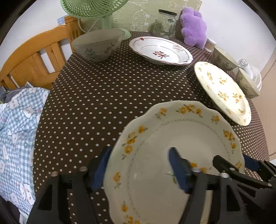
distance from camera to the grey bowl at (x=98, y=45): 15.1 centimeters.
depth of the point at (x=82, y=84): 18.4 centimeters.
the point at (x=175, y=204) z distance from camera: 10.0 centimeters.
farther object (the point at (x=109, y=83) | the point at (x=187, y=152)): The point at (x=109, y=83).
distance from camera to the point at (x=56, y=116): 14.6 centimeters.
